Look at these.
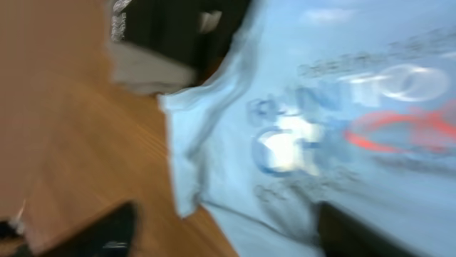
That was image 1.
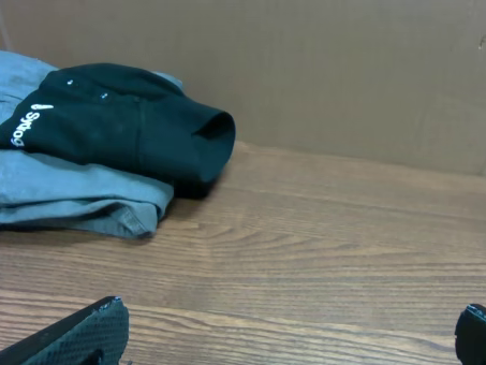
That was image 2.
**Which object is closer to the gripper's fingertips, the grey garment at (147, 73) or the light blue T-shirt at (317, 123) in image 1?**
The light blue T-shirt

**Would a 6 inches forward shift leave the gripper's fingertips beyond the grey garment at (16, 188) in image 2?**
Nope

